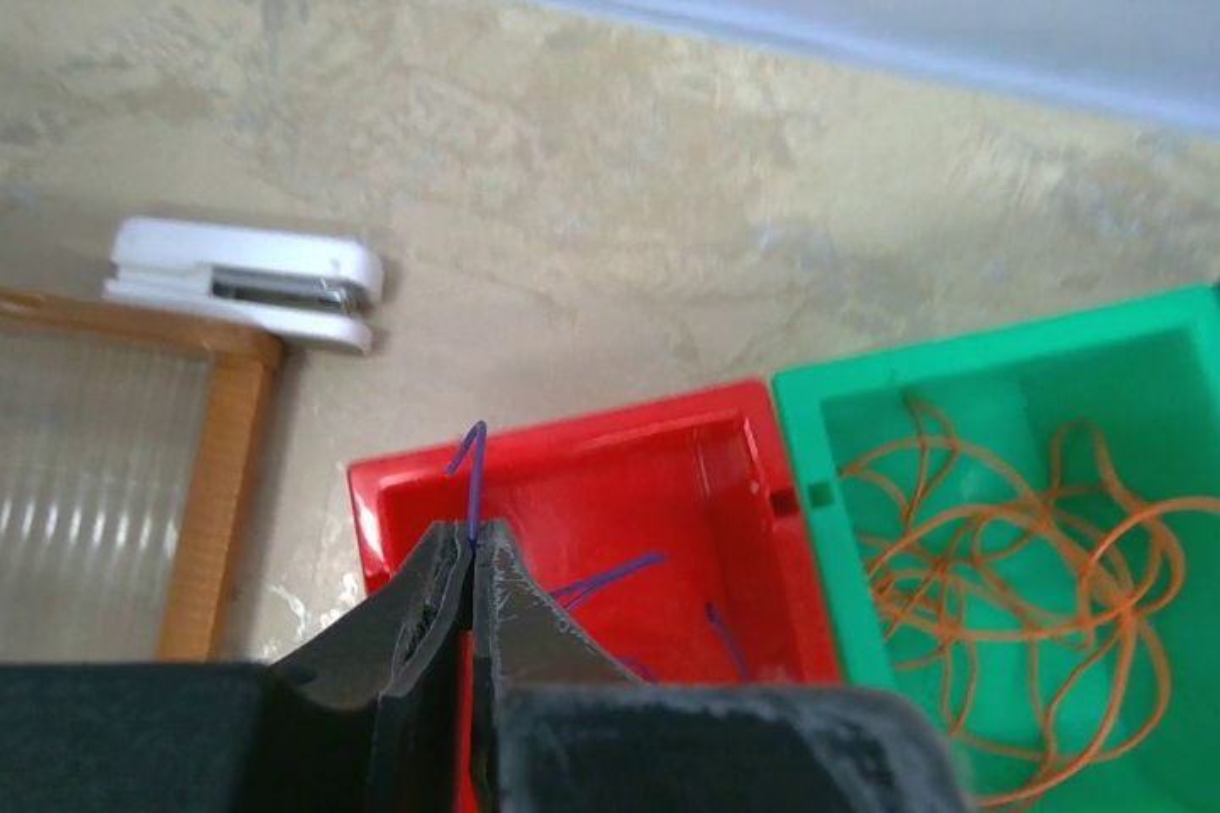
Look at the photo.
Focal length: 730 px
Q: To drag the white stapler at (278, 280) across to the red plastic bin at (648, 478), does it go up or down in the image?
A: down
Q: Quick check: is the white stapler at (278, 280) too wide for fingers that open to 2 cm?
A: yes
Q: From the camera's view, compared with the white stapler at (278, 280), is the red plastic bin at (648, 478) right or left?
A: right
